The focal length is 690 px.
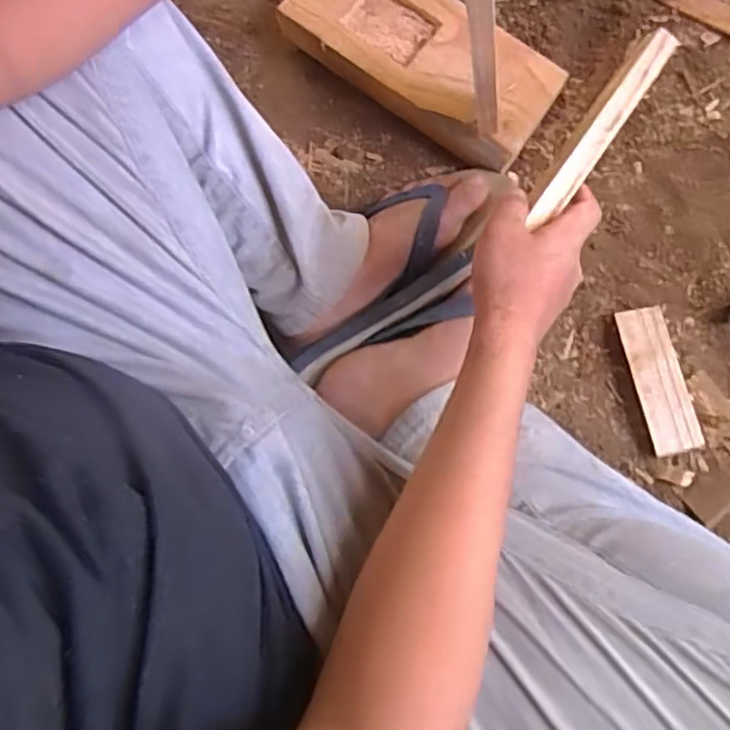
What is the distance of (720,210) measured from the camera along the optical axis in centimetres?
60.8

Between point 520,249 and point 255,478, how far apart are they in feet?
0.64

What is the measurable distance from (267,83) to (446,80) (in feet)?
0.64

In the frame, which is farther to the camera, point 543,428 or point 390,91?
point 390,91

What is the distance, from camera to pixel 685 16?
634mm

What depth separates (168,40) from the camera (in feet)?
1.49

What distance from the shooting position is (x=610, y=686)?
39.3 centimetres

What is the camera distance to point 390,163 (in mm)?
661

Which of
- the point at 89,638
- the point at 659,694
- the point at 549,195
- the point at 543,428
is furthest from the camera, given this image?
the point at 543,428

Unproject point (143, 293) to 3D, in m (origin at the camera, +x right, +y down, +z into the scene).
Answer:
(-0.128, -0.048, 0.435)

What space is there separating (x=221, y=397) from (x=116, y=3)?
21.1cm

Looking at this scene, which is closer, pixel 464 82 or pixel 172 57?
pixel 172 57

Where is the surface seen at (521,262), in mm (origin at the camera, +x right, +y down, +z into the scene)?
(97, -64, 415)

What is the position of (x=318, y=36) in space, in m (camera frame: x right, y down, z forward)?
(-0.046, -0.311, 0.617)

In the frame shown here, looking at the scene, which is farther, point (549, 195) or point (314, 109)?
point (314, 109)

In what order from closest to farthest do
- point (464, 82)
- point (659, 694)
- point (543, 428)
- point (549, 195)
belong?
point (659, 694)
point (549, 195)
point (543, 428)
point (464, 82)

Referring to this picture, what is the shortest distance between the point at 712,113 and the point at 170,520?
0.59 metres

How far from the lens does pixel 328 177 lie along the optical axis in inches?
26.41

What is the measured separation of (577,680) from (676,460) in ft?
0.85

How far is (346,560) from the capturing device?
1.393ft

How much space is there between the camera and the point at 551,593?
414 mm

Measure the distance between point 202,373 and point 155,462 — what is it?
85 millimetres

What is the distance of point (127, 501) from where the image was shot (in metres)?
0.33
